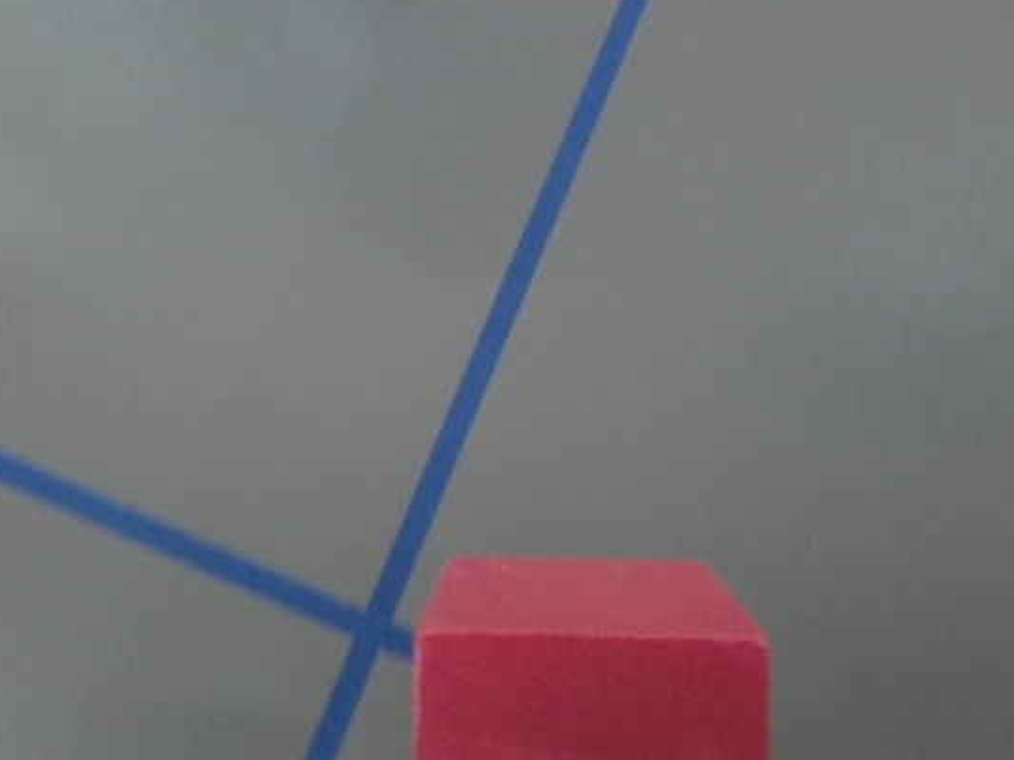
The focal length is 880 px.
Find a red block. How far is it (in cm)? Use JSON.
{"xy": [581, 683], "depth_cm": 12.4}
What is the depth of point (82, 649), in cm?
29.5
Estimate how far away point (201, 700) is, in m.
0.294
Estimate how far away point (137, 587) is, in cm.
29.8
